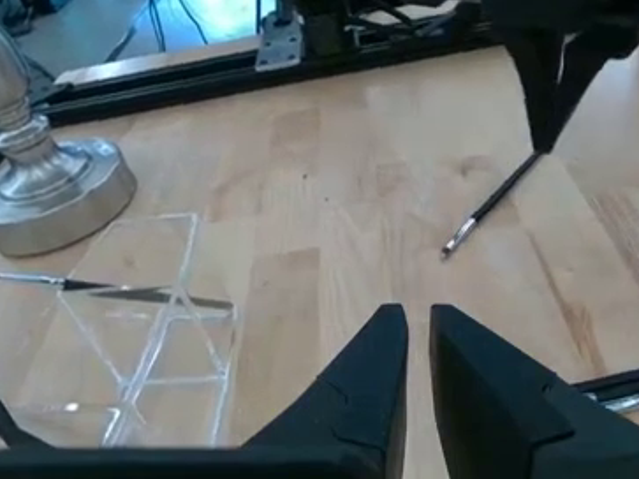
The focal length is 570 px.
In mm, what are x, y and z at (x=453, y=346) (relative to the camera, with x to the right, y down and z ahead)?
(20, 16, 85)

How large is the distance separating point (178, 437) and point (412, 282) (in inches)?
6.35

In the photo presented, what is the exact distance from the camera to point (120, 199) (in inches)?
19.43

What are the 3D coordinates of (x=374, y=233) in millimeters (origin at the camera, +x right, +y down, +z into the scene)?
(39, -4, 402)

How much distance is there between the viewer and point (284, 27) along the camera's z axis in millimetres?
689

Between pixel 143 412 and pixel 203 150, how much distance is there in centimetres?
28.4

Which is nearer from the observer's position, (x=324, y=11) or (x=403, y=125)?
(x=403, y=125)

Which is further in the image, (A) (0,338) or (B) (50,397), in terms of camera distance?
(A) (0,338)

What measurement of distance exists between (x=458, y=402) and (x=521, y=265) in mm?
286

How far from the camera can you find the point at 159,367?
35.1cm

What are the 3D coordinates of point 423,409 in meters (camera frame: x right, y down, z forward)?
(0.053, 0.086, 0.290)

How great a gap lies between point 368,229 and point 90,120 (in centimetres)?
40.3

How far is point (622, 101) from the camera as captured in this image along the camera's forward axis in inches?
18.24

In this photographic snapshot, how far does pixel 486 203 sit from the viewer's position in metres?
0.40

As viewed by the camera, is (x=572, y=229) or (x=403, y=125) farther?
(x=403, y=125)

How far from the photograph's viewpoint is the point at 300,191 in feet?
1.52

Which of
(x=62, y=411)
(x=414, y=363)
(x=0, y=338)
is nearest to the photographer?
(x=414, y=363)

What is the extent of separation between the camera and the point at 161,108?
0.64 metres

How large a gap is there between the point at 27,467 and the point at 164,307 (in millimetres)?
363

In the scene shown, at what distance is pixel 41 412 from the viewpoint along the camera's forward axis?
1.130 feet

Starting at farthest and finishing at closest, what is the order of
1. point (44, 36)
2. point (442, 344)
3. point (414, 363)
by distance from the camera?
point (44, 36), point (414, 363), point (442, 344)

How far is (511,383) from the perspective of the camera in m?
0.07

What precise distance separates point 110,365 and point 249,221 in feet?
0.48
